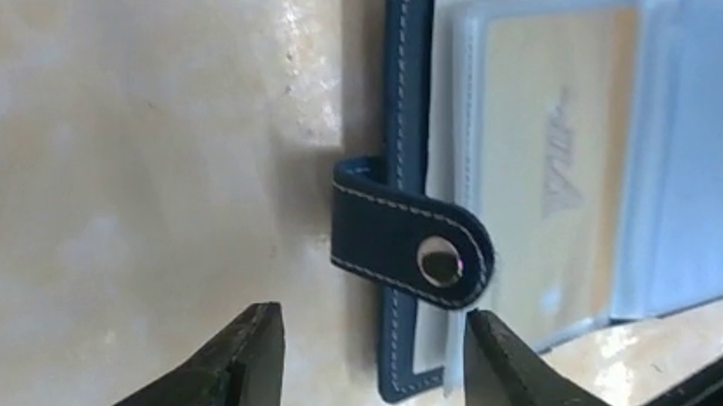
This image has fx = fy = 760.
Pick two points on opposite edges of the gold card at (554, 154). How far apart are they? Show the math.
Real size ≈ 8.6 cm
Edges: (545, 343), (561, 12)
Size in the image = √((561 - 545)² + (343 - 12)²) = 331 px
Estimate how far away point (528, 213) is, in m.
0.19
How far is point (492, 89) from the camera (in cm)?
16.7
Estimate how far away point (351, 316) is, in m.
0.19
